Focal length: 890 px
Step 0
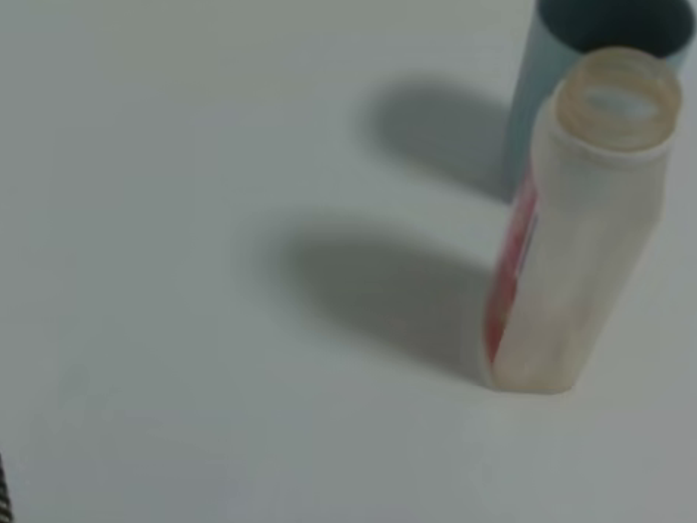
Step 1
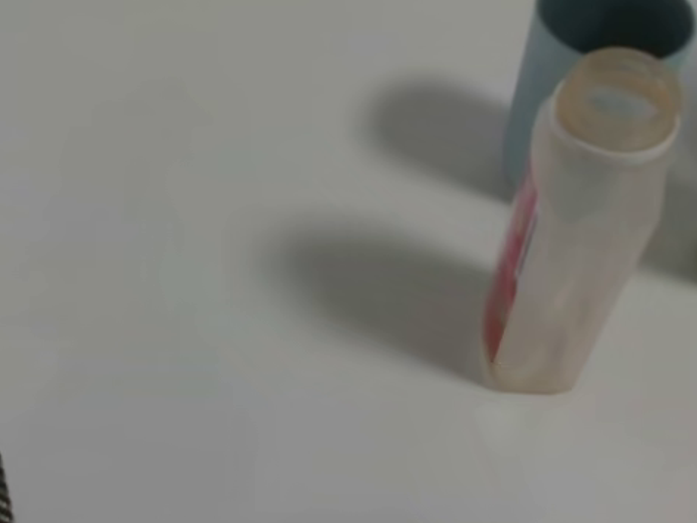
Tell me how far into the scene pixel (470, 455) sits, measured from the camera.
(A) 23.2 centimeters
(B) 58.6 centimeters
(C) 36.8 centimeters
(C) 36.8 centimeters
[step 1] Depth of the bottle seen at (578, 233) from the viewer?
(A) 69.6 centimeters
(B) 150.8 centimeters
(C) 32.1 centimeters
(C) 32.1 centimeters
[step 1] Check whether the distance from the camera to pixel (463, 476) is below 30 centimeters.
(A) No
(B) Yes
(A) No
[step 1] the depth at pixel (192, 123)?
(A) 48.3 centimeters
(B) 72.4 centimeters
(A) 48.3 centimeters
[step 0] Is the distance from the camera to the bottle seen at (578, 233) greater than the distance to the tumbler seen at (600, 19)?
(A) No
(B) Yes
(A) No
